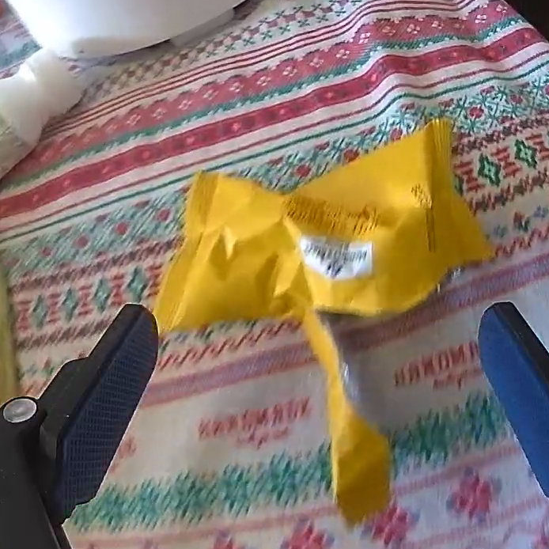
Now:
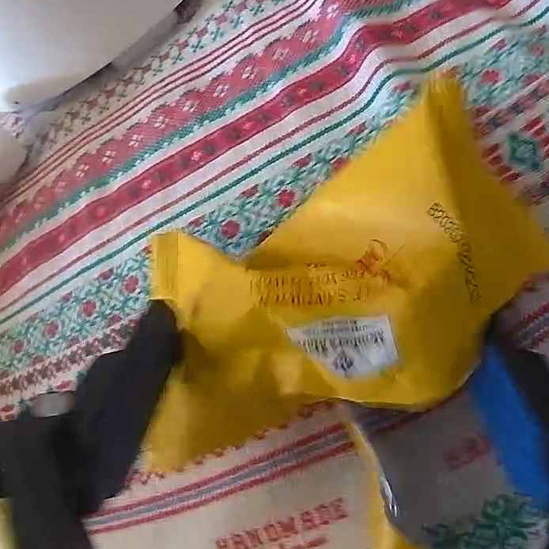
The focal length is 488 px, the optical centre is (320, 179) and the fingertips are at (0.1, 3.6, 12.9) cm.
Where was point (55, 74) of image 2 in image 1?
[122, 37]
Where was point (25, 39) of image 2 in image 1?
[106, 3]
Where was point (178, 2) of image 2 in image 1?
[238, 3]
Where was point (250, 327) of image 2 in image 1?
[269, 236]
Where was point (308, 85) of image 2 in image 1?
[335, 91]
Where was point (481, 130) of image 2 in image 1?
[461, 148]
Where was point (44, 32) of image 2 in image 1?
[125, 1]
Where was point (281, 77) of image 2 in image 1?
[314, 80]
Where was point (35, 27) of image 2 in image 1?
out of view
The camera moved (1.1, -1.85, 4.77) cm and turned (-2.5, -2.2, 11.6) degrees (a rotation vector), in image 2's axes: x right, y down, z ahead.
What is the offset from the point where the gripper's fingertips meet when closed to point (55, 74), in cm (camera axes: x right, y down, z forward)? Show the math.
In image 1: (122, 37)
Lens distortion: too large to triangulate
Depth ≈ 20.6 cm
Right of the camera ≈ -12.7 cm
Down from the camera ≈ -5.0 cm
Offset = (right, down, depth) - fingertips = (-12.7, -5.0, 20.6) - (0.1, 3.6, 12.9) = (-12.8, -8.6, 7.7) cm
If I closed now, would that point be between the fingertips? no
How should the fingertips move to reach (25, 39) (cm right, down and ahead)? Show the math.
In image 1: (106, 3)
Lens distortion: too large to triangulate
Depth ≈ 18.3 cm
Right of the camera ≈ -13.2 cm
Down from the camera ≈ -6.3 cm
Offset = (right, down, depth) - fingertips = (-13.2, -6.3, 18.3) - (0.1, 3.6, 12.9) = (-13.3, -9.9, 5.4) cm
If I closed now, would that point be between the fingertips? no
